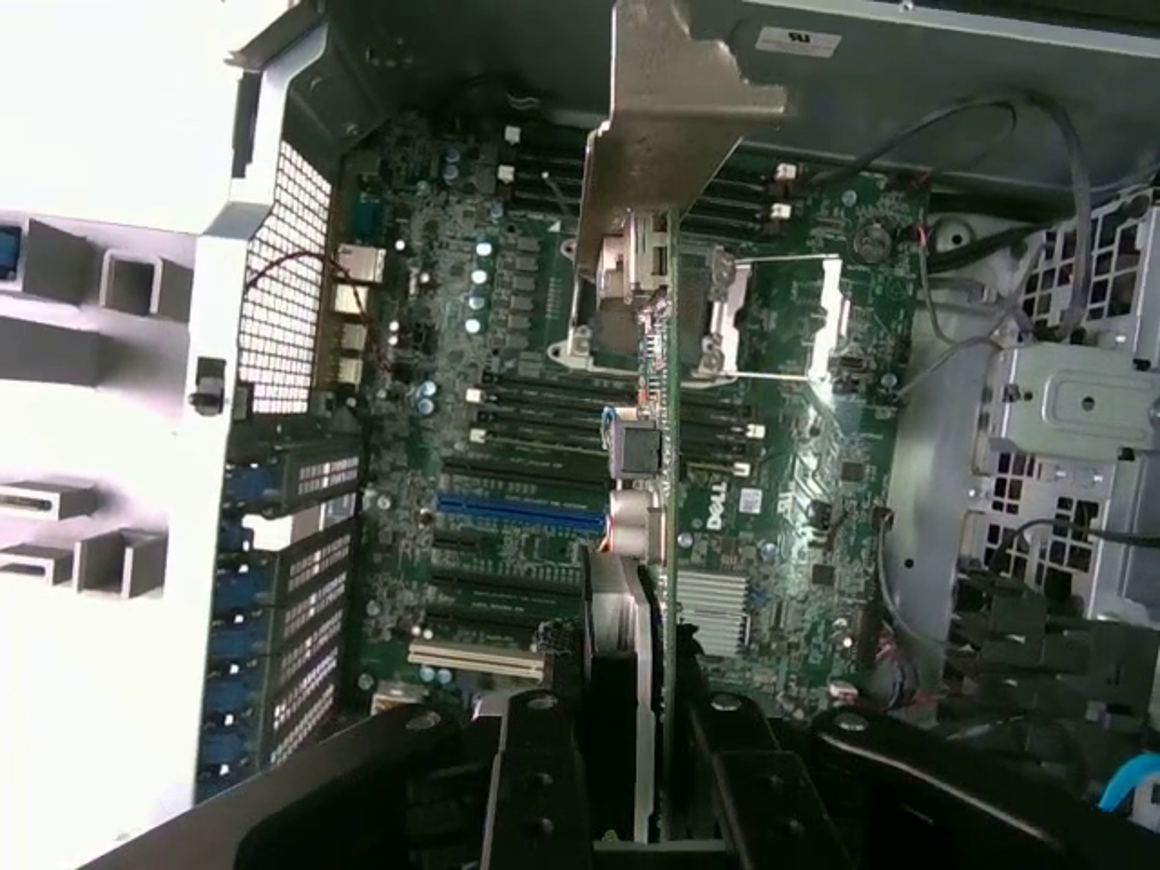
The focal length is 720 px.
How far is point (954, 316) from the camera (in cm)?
39.9
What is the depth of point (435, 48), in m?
0.313
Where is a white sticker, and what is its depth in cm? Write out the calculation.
Pixel: (798, 38)
Edge pixels: (759, 37), (836, 48)
Size in pixels = √((836 − 759)² + (48 − 37)²) = 78 px
Physical size ≈ 3.0 cm
Distance = focal length × physical size / size in pixels = 720 × 3.0 / 78 = 27.7 cm
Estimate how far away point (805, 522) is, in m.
0.389
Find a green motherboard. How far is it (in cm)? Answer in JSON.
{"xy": [711, 515], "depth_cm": 38.9}
